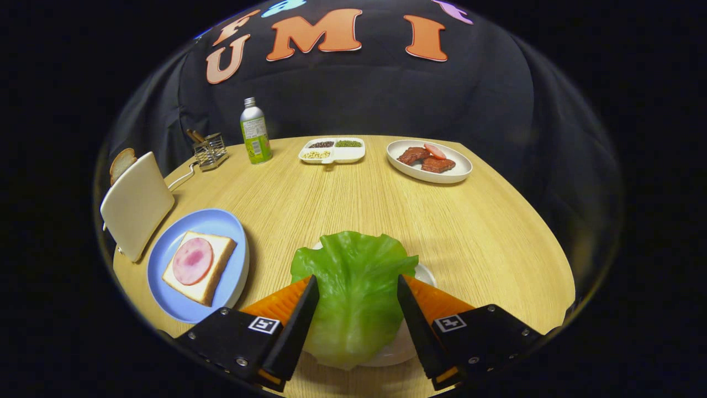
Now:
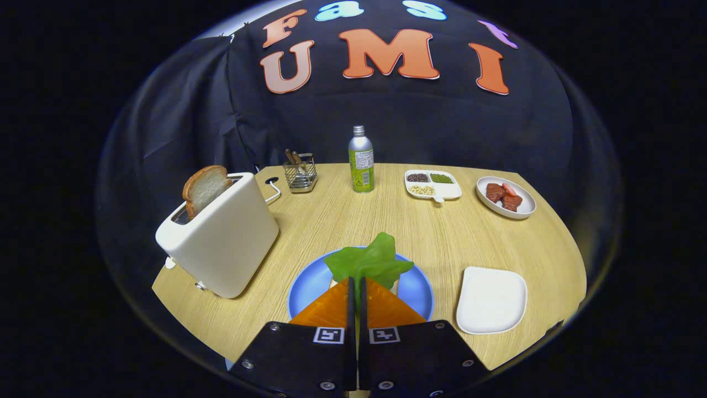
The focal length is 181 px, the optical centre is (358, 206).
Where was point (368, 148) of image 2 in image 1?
[256, 117]
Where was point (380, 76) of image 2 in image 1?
[300, 54]
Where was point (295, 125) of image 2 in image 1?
[226, 110]
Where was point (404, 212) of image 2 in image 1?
[285, 178]
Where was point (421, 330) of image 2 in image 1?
on the gripper
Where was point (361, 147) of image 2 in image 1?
[250, 117]
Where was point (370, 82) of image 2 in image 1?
[292, 62]
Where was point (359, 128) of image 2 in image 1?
[249, 99]
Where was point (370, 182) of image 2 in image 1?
[263, 152]
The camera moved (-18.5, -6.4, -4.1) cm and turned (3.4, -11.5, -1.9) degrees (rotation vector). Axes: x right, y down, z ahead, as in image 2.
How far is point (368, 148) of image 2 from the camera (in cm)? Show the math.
Same point in image 1: (256, 117)
Lens distortion: too large to triangulate
Estimated depth ≈ 42.5 cm
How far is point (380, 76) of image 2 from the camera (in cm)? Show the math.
Same point in image 1: (300, 54)
Lens distortion: too large to triangulate
Estimated depth ≈ 50.1 cm
